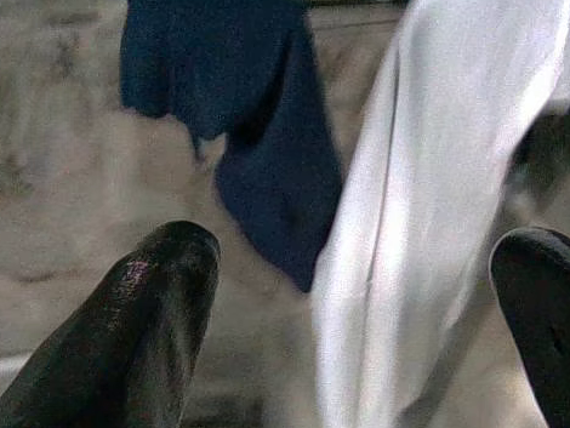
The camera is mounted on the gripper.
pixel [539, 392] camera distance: 7.9 centimeters.
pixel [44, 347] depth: 6.4 centimeters.
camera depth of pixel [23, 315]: 87.9 centimeters.
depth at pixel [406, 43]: 25.5 centimeters.
